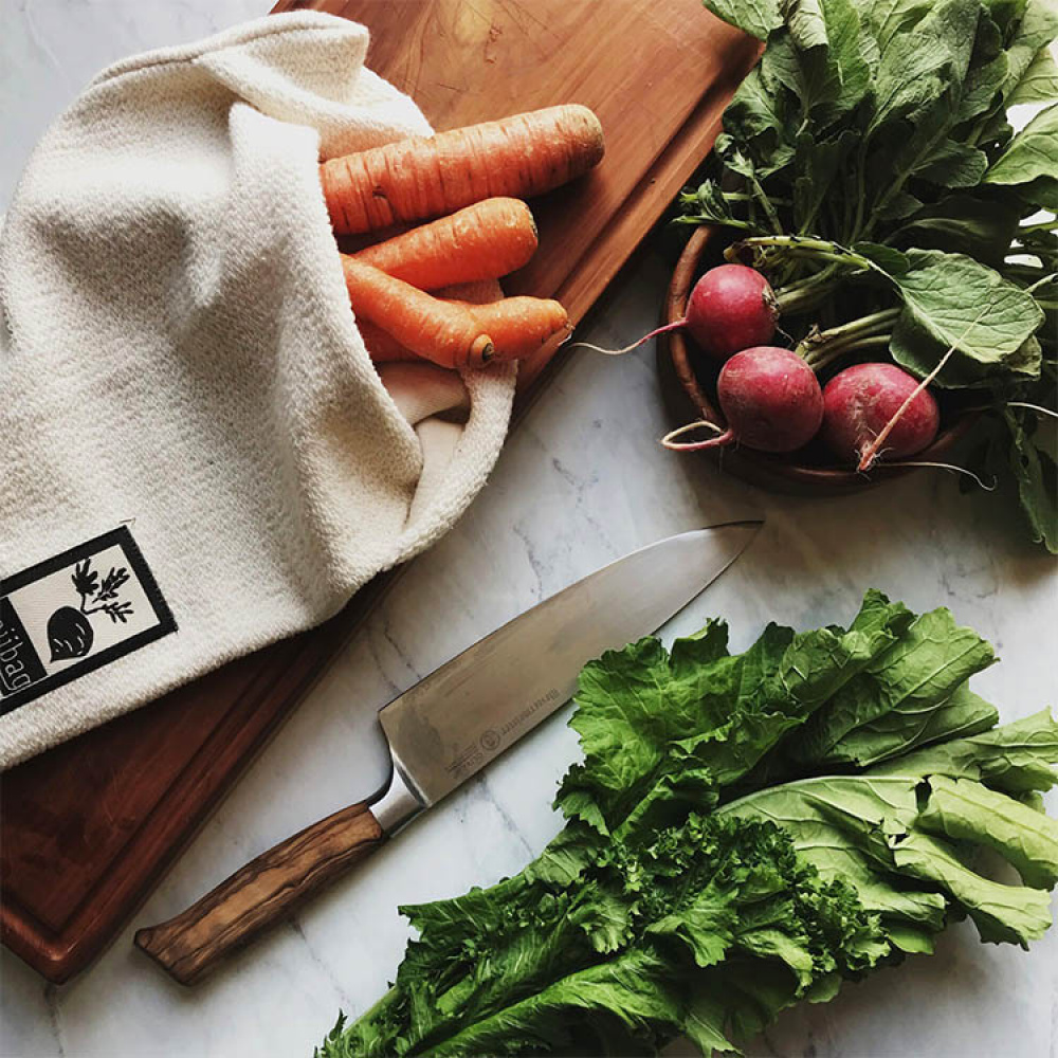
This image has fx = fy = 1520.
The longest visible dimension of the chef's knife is 0.328 meters.
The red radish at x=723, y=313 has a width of 0.036 meters.
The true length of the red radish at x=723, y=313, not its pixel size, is 0.086 meters.
